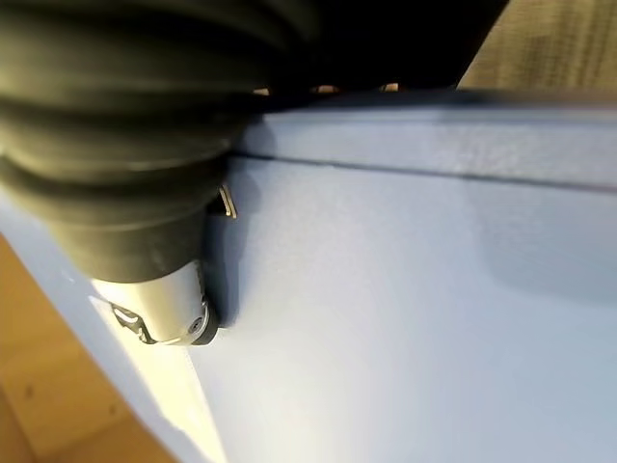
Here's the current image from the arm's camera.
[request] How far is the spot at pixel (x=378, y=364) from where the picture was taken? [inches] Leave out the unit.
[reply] 3
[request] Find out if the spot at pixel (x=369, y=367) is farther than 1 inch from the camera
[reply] Yes.
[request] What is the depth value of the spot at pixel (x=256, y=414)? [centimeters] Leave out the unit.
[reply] 13
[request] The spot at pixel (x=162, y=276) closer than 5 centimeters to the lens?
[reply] No.
